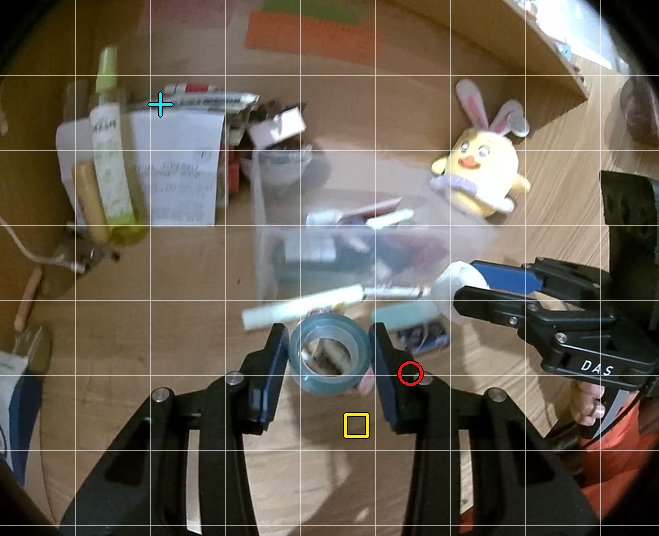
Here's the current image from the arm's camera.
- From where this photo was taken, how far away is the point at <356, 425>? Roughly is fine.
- I'd say 15 centimetres.
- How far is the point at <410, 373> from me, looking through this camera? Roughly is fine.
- Estimated at 8 centimetres.
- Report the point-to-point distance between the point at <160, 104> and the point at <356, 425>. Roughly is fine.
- approx 36 centimetres
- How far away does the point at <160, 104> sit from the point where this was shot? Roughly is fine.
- It's roughly 19 centimetres from the lens.
